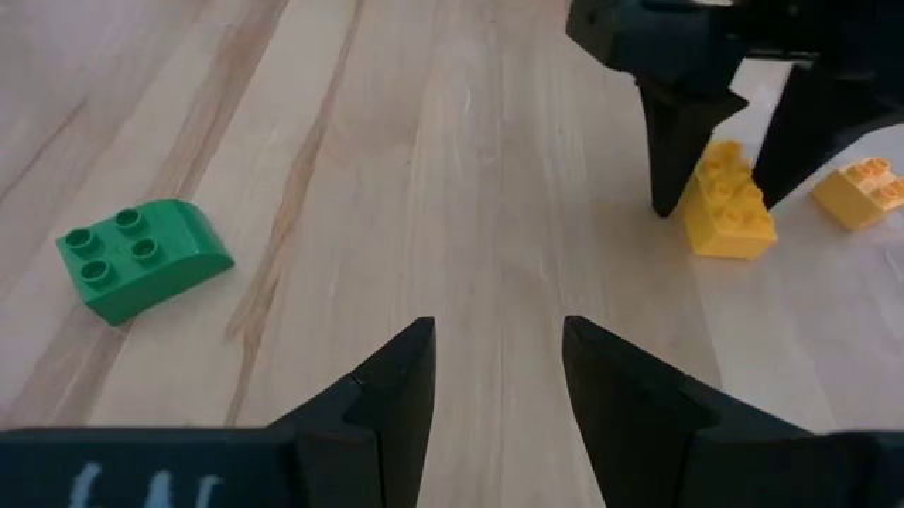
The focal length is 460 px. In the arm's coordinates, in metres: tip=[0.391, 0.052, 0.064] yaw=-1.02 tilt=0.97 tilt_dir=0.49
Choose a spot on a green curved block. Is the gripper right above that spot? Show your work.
Green curved block: pixel (149, 253)
Going straight down, the gripper lands at: (469, 409)
Gap right in the picture ~ -0.113 m
Gap up in the picture ~ 0.042 m
Picture right, in the arm's axes = (cos(yaw), sin(yaw)) = (cos(-1.02), sin(-1.02)) = (0.523, -0.852)
Picture up, in the arm's axes = (-sin(yaw), cos(yaw)) = (0.852, 0.523)
Move = gap right * picture right + gap up * picture up = -0.113 * (0.523, -0.852) + 0.042 * (0.852, 0.523) = (-0.023, 0.118) m
Goal = tip + move = (0.391, 0.052) + (-0.023, 0.118) = (0.368, 0.170) m
Distance to move = sqrt((-0.023)**2 + 0.118**2) = 0.120 m
Lined up (within 0.02 m)? 0.120 >= 0.02, so no
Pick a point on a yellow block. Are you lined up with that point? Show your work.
Yellow block: pixel (858, 192)
Going straight down, the gripper lands at: (469, 409)
Gap right in the picture ~ 0.194 m
Gap up in the picture ~ 0.107 m
Picture right, in the arm's axes = (cos(yaw), sin(yaw)) = (cos(-1.02), sin(-1.02)) = (0.523, -0.852)
Picture up, in the arm's axes = (-sin(yaw), cos(yaw)) = (0.852, 0.523)
Move = gap right * picture right + gap up * picture up = 0.194 * (0.523, -0.852) + 0.107 * (0.852, 0.523) = (0.193, -0.109) m
Goal = tip + move = (0.391, 0.052) + (0.193, -0.109) = (0.584, -0.057) m
Distance to move = sqrt(0.193**2 + (-0.109)**2) = 0.222 m
Lined up (within 0.02 m)? 0.222 >= 0.02, so no
